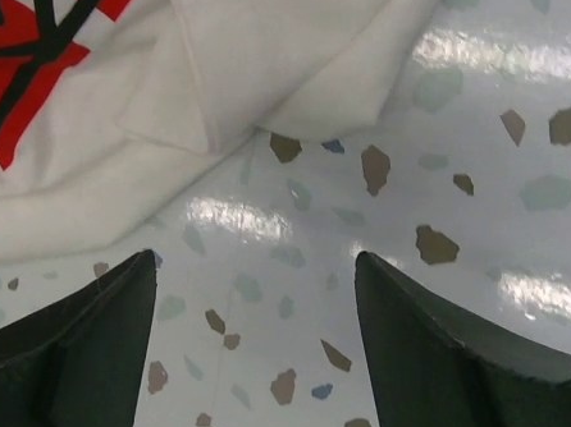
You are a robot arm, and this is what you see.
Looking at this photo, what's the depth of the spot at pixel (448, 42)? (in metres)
0.196 m
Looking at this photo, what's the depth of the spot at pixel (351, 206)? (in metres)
0.220 m
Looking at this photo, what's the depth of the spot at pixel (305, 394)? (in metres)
0.245 m
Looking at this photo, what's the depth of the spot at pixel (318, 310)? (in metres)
0.234 m
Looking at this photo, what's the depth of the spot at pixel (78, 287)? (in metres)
0.273 m
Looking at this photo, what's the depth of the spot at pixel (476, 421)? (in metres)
0.069 m
